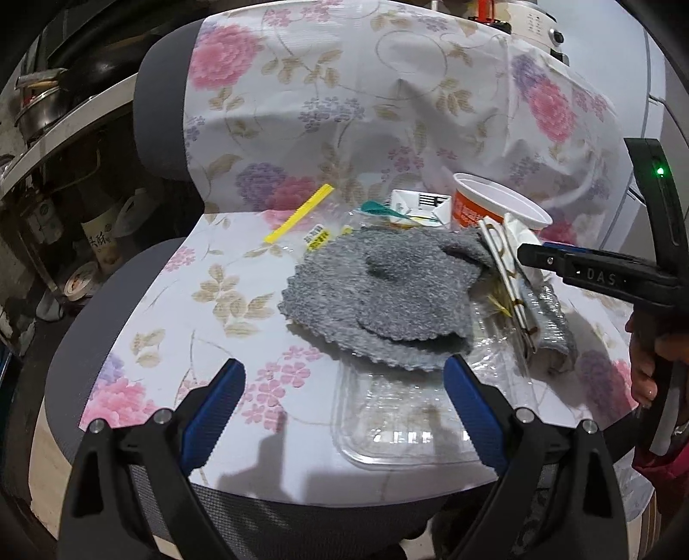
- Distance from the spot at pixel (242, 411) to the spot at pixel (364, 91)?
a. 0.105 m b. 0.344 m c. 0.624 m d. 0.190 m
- b
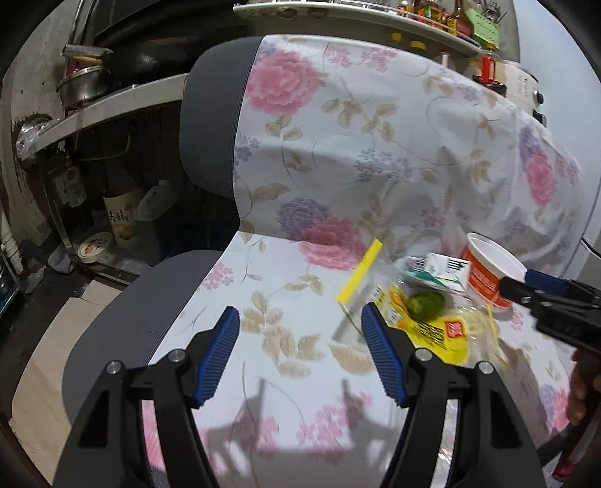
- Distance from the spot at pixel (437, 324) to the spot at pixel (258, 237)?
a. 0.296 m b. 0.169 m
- a
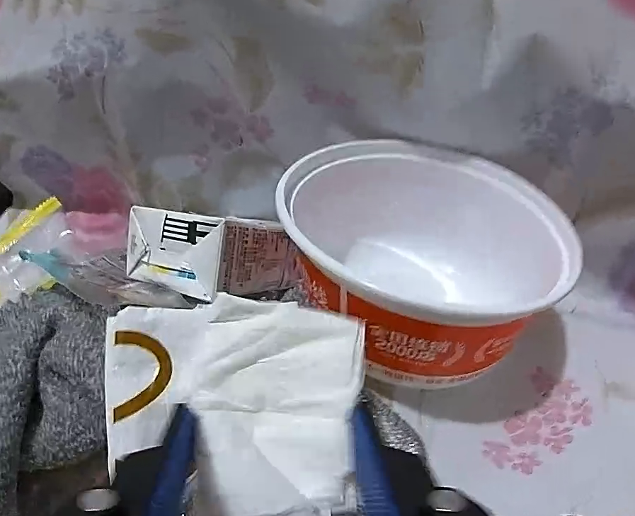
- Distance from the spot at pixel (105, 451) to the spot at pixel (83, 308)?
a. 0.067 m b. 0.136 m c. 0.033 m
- a
